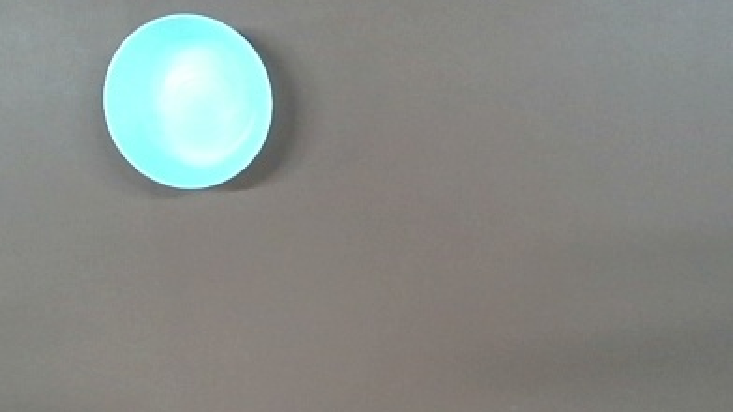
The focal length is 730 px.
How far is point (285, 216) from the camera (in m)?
0.57
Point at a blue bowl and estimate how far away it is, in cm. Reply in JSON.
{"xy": [187, 90], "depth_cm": 54.2}
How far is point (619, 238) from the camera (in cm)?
56.4
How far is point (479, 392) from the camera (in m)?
0.60
